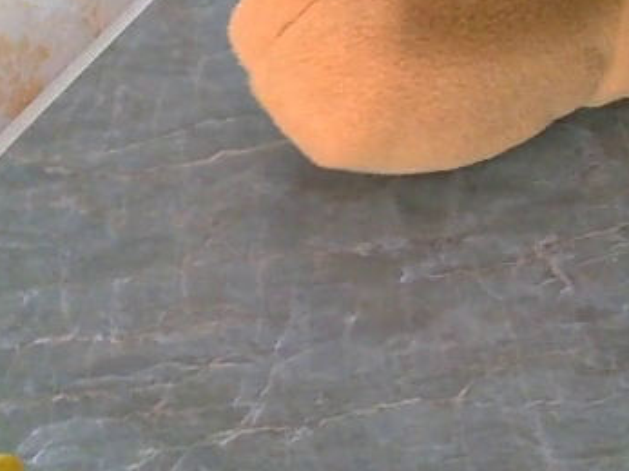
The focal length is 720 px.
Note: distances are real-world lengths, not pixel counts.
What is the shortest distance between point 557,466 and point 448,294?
5.9 cm

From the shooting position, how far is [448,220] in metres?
0.231

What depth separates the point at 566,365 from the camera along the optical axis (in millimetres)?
188

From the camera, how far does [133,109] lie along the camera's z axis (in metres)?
0.307

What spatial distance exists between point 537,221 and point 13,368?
16.8cm

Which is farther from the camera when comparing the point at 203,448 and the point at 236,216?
the point at 236,216

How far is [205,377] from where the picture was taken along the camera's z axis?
0.677 feet

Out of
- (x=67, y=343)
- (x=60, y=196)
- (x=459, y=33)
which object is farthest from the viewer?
(x=60, y=196)

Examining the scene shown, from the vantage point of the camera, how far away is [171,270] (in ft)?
0.781

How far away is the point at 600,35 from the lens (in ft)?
0.659

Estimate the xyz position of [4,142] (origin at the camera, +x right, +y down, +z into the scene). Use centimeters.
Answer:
(-12.9, -3.9, 30.6)

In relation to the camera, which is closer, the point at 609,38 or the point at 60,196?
the point at 609,38

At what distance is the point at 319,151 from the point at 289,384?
2.83 inches

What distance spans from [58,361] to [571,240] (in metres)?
0.161

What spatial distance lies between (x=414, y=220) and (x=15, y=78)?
26.7cm

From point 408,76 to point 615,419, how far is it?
0.104 metres

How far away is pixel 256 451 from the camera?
0.188 metres

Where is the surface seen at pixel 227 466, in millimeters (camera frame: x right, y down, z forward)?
(-22, 60, 186)

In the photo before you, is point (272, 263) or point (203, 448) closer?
point (203, 448)

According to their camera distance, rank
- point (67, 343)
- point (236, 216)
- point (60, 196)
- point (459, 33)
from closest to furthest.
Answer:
point (459, 33) < point (67, 343) < point (236, 216) < point (60, 196)

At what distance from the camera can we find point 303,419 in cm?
19.1

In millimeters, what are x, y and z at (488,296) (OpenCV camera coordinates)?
(52, 18, 208)

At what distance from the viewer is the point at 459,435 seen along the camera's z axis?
0.180m
